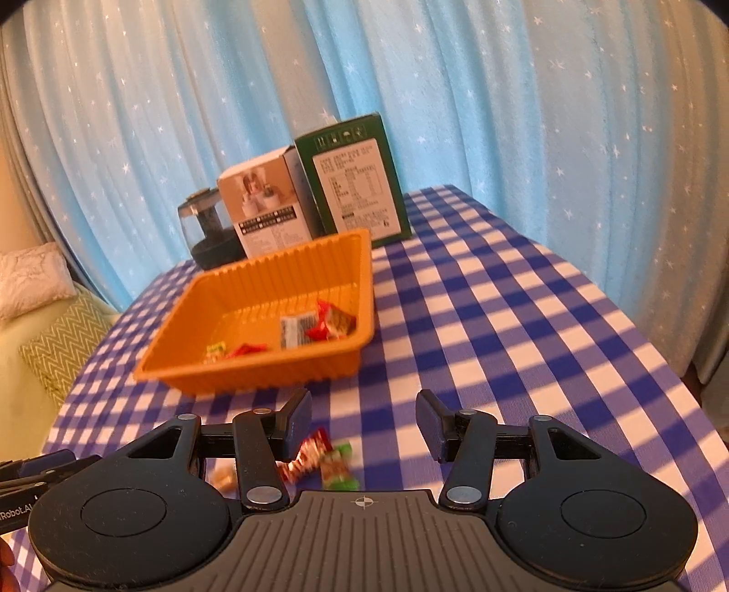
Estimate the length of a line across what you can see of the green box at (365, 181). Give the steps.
Physical size: about 12.5 cm
Endpoints: (314, 197), (396, 173)
Apparent size = sqrt((396 - 314)^2 + (197 - 173)^2) = 85 px
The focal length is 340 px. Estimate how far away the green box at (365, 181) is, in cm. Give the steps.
Depth = focal length * physical size / apparent size = 340 * 12.5 / 85 = 50.0 cm
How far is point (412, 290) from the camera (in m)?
0.411
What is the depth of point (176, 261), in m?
1.075
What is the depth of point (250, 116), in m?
0.762
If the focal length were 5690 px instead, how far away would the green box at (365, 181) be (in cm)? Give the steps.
Depth = focal length * physical size / apparent size = 5690 * 12.5 / 85 = 836.8 cm
